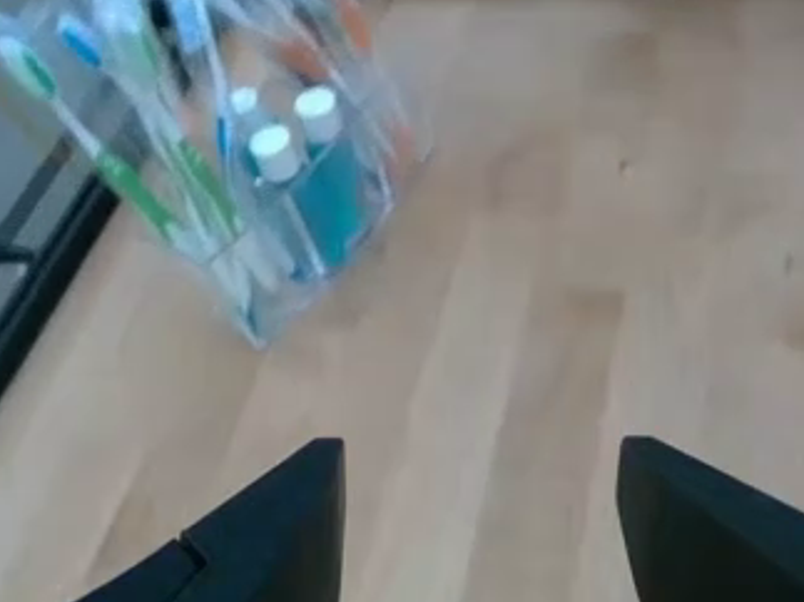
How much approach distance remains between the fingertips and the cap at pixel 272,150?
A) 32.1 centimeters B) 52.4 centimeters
A) 32.1 centimeters
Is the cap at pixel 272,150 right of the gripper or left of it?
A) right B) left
B) left
